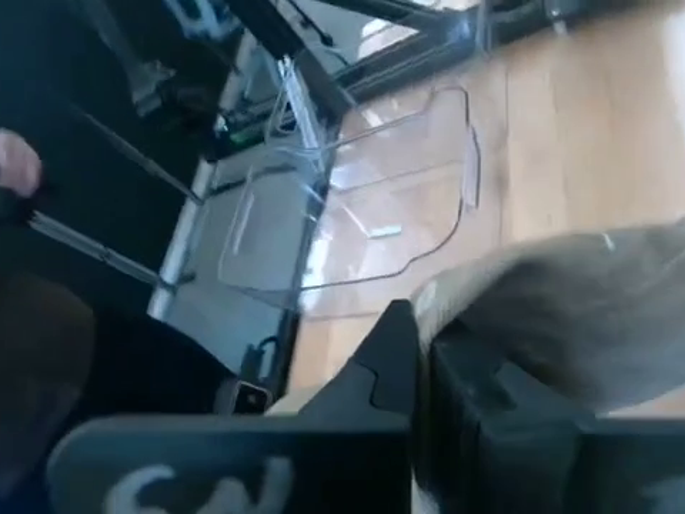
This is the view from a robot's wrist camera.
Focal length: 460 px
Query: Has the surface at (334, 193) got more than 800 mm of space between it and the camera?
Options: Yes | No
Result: No
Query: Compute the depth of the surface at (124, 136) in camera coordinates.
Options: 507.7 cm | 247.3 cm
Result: 247.3 cm
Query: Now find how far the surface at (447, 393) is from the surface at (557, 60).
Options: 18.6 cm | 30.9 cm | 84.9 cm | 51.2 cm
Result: 51.2 cm
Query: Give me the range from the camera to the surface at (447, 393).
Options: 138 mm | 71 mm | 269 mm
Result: 71 mm
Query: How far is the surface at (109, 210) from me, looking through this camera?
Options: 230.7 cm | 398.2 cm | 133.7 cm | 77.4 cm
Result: 230.7 cm
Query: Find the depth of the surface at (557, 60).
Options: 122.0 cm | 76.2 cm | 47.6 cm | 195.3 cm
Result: 47.6 cm
